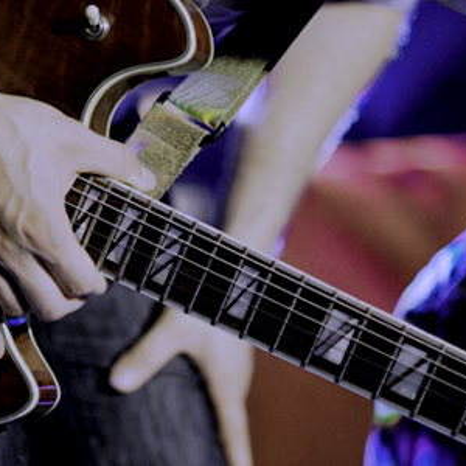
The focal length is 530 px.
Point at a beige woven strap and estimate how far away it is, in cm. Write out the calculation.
Location: (204, 111)
Edges: (146, 165), (250, 59)
Size in the image = sqrt((250 - 146)**2 + (165 - 59)**2) = 148 px
Real size ~ 10.0 cm
Distance = focal length * real size / size in the image = 530 * 10.0 / 148 = 35.8 cm
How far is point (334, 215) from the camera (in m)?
0.39
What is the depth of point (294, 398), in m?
0.39
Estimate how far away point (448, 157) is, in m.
0.38
